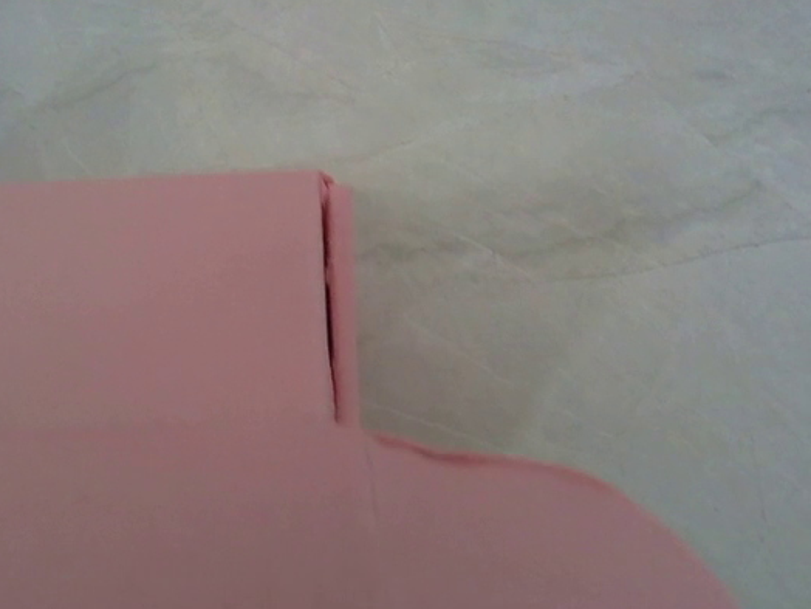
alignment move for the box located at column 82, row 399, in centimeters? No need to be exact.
Correction is 5 centimetres left and 1 centimetre up.

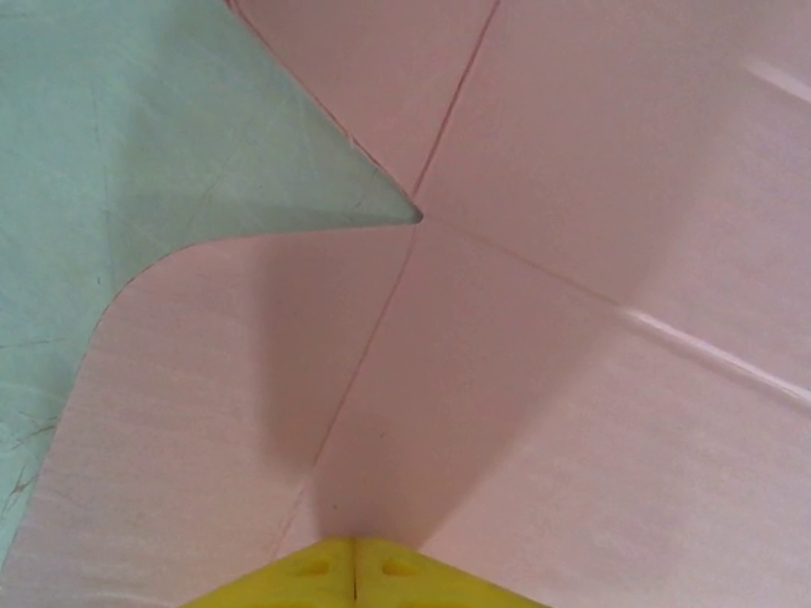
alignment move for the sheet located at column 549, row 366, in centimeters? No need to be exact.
Correction is 3 centimetres right and 3 centimetres up.

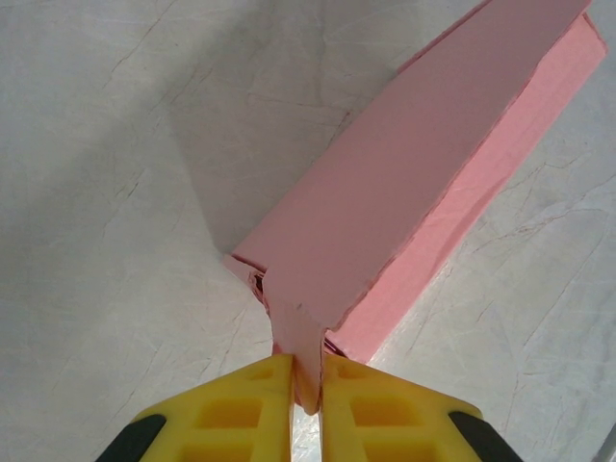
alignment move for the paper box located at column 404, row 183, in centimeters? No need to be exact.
Correction is 2 centimetres right and 4 centimetres up.

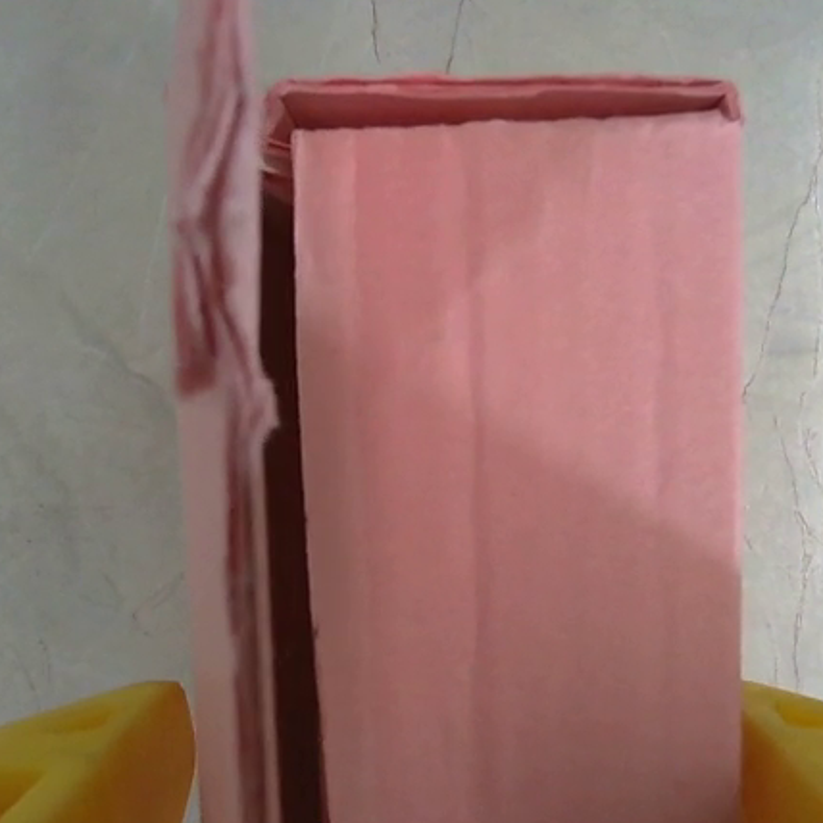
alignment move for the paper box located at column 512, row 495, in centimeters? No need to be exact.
Correction is 1 centimetre right and 4 centimetres up.

